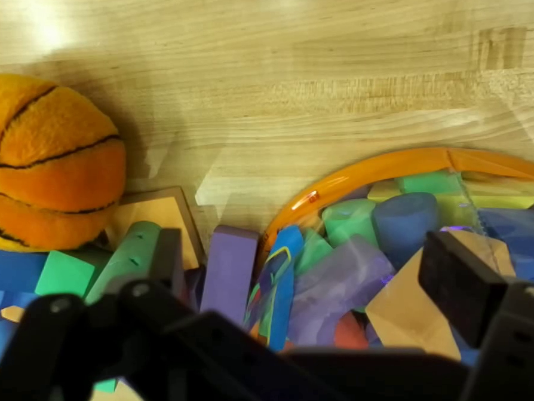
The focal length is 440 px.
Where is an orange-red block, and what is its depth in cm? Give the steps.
Position in the image: (349, 331)
Endpoints: (334, 330), (364, 330)
Size in pixels = 364 − 334 = 30 px
True size ≈ 1.9 cm
Depth = focal length × true size / size in pixels = 440 × 1.9 / 30 = 27.9 cm
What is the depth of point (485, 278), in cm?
12.4
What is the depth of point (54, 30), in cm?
33.9
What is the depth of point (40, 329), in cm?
9.7
